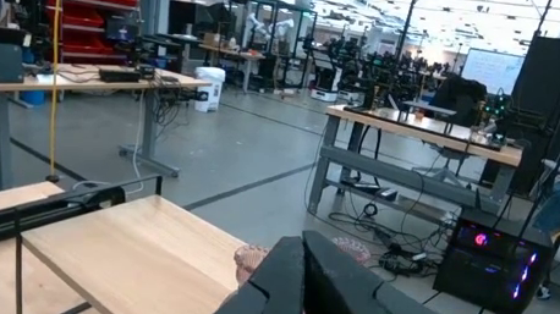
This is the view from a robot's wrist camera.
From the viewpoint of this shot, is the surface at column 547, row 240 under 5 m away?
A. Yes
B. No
A.

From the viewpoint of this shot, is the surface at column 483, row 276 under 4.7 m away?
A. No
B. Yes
B.

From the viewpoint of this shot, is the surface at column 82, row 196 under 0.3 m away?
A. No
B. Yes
A.

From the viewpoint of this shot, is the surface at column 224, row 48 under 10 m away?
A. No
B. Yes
B.

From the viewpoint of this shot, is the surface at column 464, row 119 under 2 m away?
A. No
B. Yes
A.

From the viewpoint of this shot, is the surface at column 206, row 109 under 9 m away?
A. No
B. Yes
B.

